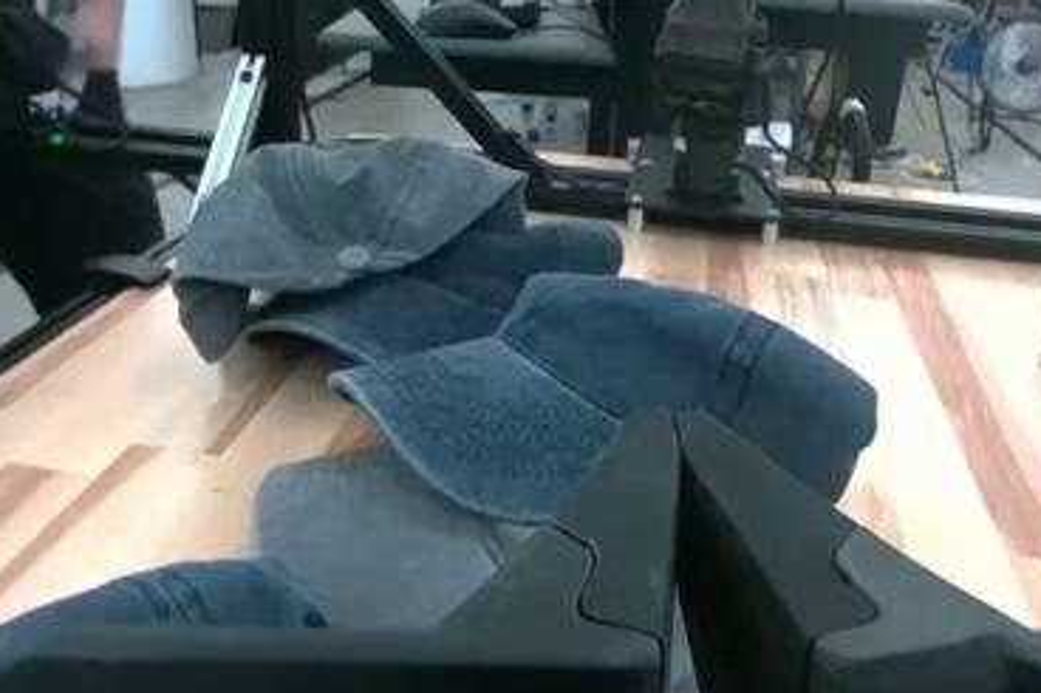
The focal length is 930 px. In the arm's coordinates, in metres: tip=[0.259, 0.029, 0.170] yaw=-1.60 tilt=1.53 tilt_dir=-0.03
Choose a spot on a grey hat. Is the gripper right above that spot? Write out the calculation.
Grey hat: at (326, 216)
Spot straight below the gripper: below the image
Offset right in the image ≈ -0.141 m
Offset up in the image ≈ 0.391 m
Image right, in the arm's axes = (cos(yaw), sin(yaw)) = (cos(-1.60), sin(-1.60)) = (-0.029, -1.000)
Image up, in the arm's axes = (-sin(yaw), cos(yaw)) = (1.000, -0.029)
Move = offset right * image right + offset up * image up = -0.141 * (-0.029, -1.000) + 0.391 * (1.000, -0.029) = (0.395, 0.130) m
Target = tip + move = (0.259, 0.029) + (0.395, 0.130) = (0.654, 0.159) m
Distance to move = sqrt(0.395^2 + 0.130^2) = 0.416 m
Lined up (within 0.02 m)? 0.416 >= 0.02, so no
